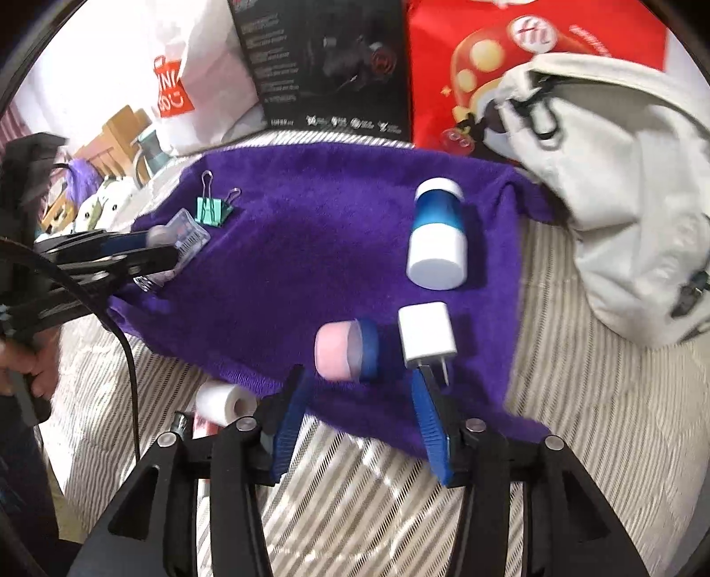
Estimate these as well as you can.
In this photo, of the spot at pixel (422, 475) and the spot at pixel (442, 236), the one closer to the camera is the spot at pixel (422, 475).
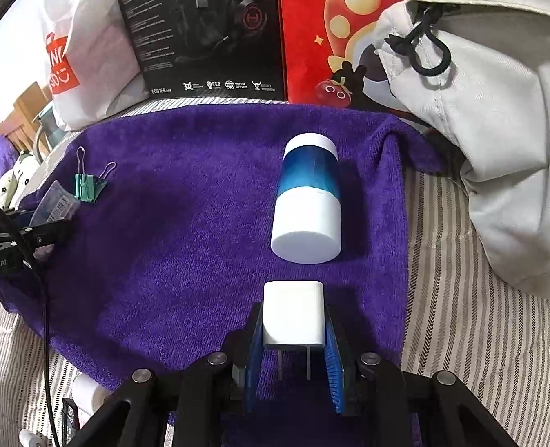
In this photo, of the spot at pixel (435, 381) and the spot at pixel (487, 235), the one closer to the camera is the spot at pixel (435, 381).
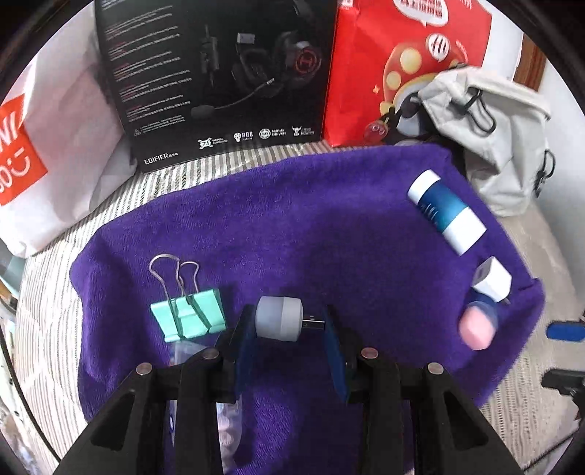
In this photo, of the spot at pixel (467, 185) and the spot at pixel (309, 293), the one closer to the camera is the spot at pixel (309, 293).
